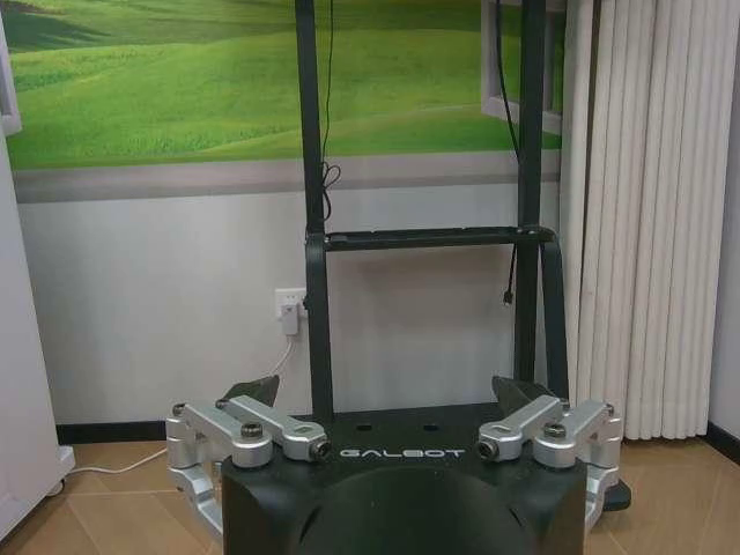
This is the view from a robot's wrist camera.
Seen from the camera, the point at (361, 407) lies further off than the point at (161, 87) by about 17 centimeters.
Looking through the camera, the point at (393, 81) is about 113 centimeters away.
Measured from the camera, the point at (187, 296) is 123 centimeters away.
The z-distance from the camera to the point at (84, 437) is 129 centimeters.
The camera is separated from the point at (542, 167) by 118 centimeters.
